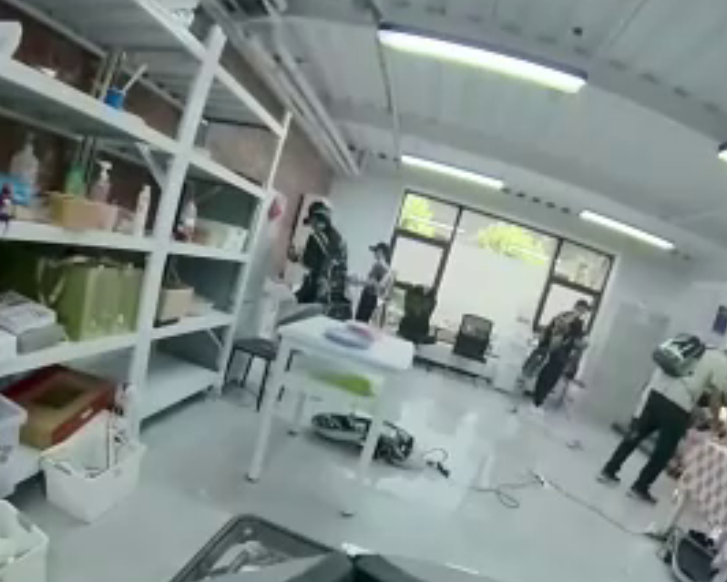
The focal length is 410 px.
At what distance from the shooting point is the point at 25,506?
3.623 ft

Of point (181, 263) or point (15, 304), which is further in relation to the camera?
point (181, 263)

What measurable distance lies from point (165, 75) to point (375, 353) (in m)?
1.785

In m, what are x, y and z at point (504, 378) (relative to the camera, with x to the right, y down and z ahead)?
(1.820, 1.094, 5.072)

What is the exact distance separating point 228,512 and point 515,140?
416.6 cm

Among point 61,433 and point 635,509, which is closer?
point 61,433

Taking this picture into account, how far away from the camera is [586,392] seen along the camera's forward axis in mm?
5001

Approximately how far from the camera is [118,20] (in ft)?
4.405

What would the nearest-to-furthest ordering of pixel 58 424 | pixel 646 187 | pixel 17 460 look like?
pixel 17 460, pixel 58 424, pixel 646 187

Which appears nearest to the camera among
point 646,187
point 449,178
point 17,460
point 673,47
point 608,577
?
point 17,460

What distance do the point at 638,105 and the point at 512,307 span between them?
3.099m

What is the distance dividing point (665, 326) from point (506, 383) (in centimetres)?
232.6

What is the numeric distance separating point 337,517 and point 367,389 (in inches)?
24.63

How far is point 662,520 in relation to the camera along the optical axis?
8.130ft

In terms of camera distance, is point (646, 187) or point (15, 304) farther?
point (646, 187)

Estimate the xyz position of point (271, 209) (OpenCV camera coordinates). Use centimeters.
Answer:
(-64.3, -59.1, 289.6)

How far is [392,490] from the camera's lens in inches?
82.78

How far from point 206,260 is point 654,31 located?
3.052 m

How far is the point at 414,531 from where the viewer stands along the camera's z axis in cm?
177.0

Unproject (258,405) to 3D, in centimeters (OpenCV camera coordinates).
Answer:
(-73.8, 79.4, 273.9)

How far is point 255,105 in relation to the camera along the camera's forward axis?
2201mm

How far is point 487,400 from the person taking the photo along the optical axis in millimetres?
4592

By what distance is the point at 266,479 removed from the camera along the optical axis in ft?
6.161
